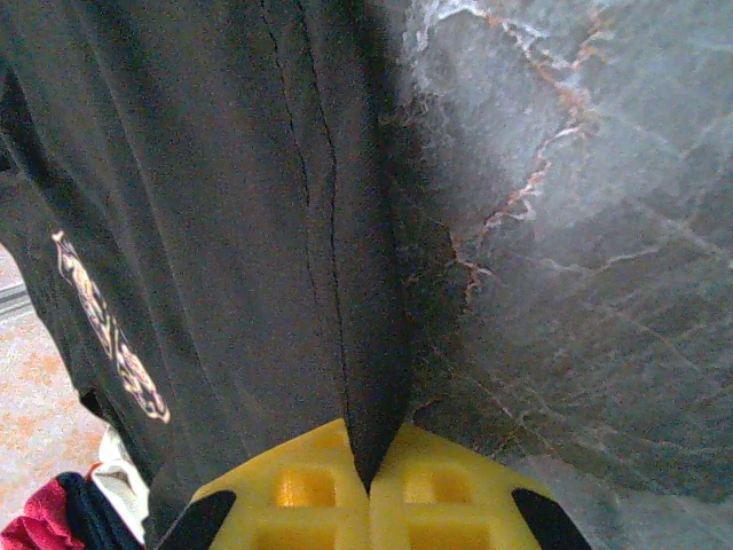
What's the distance to the black hem @ (373, 378) from the camera position? Use centimeters. -> 8.0
What's the camera depth reading for point (5, 316)? Use centimeters. -> 70.2
Please identify which of point (42, 469) and point (64, 213) is nearest the camera. -> point (64, 213)
How far off is point (129, 525) from whoever took this picture? Use centimeters. -> 46.6
